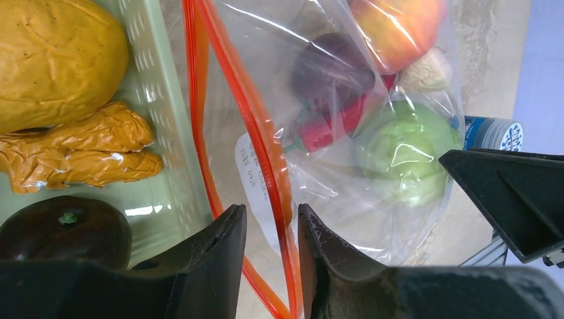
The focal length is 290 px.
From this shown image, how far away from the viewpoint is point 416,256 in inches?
16.29

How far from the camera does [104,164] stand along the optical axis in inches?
6.54

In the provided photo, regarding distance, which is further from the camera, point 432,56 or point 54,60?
point 432,56

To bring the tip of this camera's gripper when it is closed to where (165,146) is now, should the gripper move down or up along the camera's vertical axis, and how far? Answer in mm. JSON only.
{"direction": "up", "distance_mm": 33}

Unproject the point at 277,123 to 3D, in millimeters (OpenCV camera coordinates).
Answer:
(-7, -33, 244)

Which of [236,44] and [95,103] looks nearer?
[95,103]

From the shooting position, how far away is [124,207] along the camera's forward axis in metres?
0.195

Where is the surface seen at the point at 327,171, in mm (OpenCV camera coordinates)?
(40, 9, 279)

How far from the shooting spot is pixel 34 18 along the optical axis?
11.5 centimetres

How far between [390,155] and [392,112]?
0.038 m

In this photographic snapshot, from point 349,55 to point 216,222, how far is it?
7.47 inches

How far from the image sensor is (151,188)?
201 mm

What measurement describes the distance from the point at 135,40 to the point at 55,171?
0.084m

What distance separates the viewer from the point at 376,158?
25.2 centimetres

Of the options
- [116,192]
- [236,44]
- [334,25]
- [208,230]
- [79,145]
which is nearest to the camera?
[208,230]

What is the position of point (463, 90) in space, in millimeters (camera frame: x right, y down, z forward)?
(239, -97, 381)

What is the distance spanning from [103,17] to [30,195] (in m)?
0.111

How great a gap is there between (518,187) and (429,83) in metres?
0.113

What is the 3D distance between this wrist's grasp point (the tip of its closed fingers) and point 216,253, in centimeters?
6.3

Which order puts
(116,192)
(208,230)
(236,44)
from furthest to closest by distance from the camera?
1. (236,44)
2. (116,192)
3. (208,230)

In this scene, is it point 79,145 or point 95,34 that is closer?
point 95,34

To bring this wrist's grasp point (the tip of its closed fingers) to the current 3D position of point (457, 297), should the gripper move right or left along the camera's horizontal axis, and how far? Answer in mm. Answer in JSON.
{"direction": "right", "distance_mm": 26}

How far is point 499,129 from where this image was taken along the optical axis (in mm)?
324

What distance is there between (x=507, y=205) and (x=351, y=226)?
0.160 metres

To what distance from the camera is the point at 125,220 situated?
0.549ft

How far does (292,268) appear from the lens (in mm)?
145

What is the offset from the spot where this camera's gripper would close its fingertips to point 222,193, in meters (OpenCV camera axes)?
(-0.045, 0.002, 0.087)
